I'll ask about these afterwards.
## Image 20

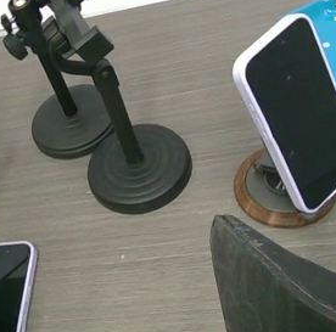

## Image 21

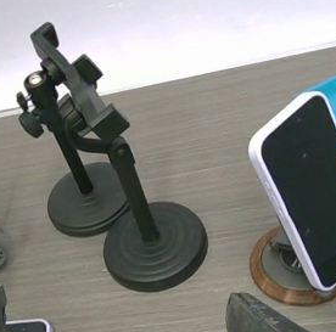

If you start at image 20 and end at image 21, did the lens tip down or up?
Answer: up
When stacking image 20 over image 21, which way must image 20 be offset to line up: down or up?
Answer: down
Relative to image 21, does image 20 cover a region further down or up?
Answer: down
